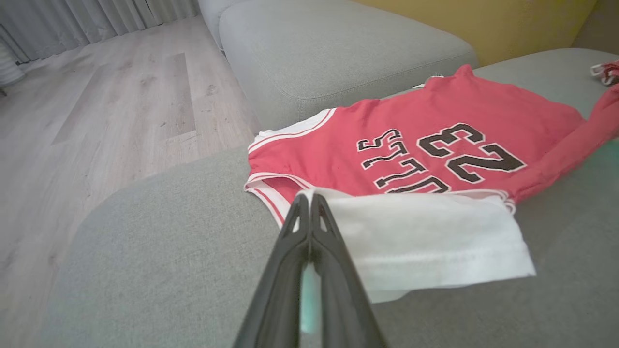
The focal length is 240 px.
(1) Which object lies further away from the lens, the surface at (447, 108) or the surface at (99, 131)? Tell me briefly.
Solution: It's the surface at (99, 131).
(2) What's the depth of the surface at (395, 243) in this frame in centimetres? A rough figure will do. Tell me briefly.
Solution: The surface at (395, 243) sits about 11 centimeters away.
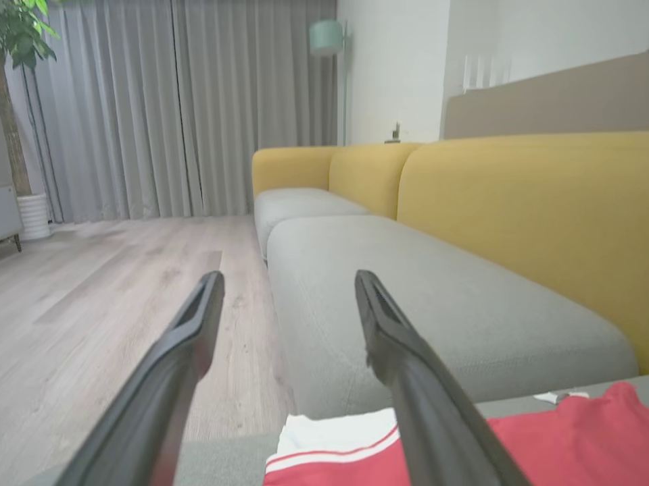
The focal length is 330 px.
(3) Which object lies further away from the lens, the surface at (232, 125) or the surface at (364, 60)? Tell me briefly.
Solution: It's the surface at (232, 125).
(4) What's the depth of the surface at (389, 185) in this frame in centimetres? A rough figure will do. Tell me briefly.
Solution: The surface at (389, 185) sits about 164 centimeters away.
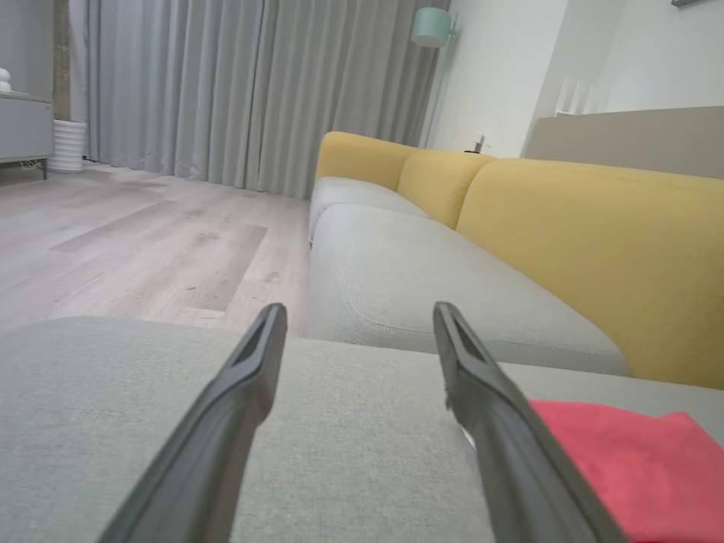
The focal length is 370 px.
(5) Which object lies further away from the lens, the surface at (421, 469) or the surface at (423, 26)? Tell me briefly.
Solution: It's the surface at (423, 26).
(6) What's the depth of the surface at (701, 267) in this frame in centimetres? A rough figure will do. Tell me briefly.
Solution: The surface at (701, 267) sits about 62 centimeters away.
